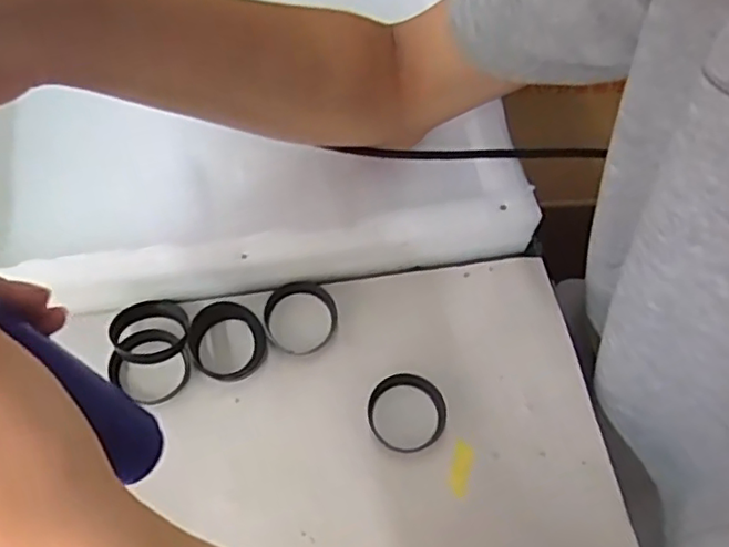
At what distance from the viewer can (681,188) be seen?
31.7 centimetres

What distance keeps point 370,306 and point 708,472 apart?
0.215m

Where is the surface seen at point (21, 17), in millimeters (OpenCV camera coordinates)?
(-112, -84, 224)

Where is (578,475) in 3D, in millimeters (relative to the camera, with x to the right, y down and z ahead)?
(120, 113, 383)

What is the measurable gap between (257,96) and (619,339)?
233 mm

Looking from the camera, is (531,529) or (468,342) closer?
(531,529)

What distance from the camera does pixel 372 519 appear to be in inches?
14.43

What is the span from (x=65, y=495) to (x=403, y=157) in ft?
0.974

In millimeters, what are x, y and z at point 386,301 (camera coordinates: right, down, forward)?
(13, 18, 426)

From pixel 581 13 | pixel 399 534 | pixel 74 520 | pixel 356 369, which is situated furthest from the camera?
pixel 356 369

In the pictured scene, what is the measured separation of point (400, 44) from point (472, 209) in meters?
0.105

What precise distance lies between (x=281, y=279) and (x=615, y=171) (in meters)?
0.200

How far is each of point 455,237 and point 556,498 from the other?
0.522 feet

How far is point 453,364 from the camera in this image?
409 millimetres

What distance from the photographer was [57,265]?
376 millimetres

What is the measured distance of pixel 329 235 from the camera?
40.0cm

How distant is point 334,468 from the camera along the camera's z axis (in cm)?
37.9

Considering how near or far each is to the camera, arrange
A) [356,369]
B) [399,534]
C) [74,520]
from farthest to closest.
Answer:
[356,369] → [399,534] → [74,520]

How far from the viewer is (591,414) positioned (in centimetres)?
39.7

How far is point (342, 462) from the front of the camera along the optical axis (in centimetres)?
38.1

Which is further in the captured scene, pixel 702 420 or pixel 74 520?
pixel 702 420

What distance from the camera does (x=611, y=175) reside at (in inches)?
14.93
